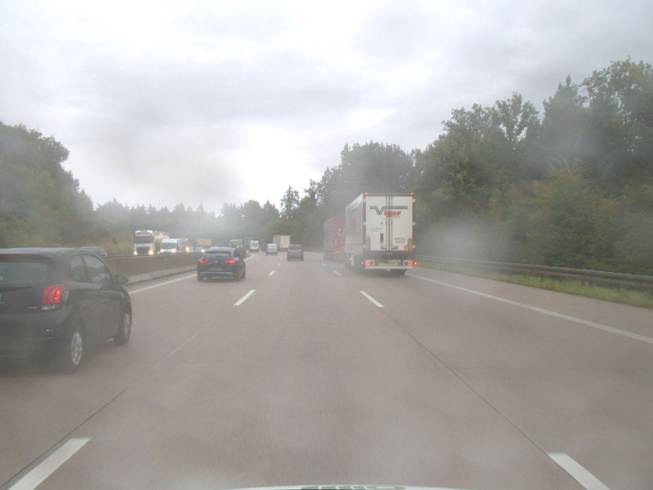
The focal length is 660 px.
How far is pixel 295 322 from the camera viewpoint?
523 inches

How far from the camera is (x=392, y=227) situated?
3172 cm

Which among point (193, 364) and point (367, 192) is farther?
point (367, 192)

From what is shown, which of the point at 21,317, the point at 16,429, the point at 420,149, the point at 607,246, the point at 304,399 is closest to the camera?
the point at 16,429

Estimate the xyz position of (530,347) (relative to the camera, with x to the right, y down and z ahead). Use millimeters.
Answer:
(3149, 1513, 10234)

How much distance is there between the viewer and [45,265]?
6.08m

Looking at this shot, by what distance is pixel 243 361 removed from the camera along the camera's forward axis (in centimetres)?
880

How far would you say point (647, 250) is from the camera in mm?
24606

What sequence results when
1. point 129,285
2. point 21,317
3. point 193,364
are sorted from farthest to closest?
point 129,285, point 193,364, point 21,317

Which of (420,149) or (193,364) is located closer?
(193,364)

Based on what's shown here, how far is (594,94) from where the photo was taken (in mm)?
74348

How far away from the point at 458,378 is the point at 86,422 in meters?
4.12

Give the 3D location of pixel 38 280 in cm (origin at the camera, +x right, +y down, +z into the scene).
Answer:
(-266, 32, 606)

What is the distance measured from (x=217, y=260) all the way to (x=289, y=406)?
20.2 metres

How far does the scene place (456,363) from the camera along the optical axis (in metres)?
8.69

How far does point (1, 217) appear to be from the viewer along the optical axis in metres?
6.02

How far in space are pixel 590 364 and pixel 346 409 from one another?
418 cm

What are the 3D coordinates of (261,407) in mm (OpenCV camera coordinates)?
(-628, 1499, 6376)

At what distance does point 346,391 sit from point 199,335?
15.9 feet

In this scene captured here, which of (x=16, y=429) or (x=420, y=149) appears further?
(x=420, y=149)

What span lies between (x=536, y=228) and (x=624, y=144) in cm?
4246

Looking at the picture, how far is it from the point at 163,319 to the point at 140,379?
652 centimetres

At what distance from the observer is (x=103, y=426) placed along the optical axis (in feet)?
18.3
